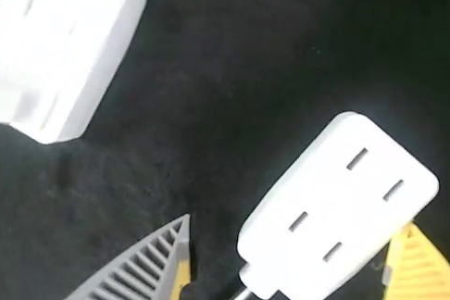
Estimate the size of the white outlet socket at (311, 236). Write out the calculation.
Physical size ≈ 5.6 cm
Opposite edges: (258, 297), (397, 142)
Size in pixels = sqrt((397 - 258)^2 + (297 - 142)^2) = 208 px
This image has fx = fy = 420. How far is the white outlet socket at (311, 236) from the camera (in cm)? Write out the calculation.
Depth = focal length * physical size / size in pixels = 420 * 5.6 / 208 = 11.3 cm
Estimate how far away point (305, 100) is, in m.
0.124
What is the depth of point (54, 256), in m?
0.137
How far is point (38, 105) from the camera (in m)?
0.104
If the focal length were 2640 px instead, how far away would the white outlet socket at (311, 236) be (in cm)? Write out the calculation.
Depth = focal length * physical size / size in pixels = 2640 * 5.6 / 208 = 71.1 cm
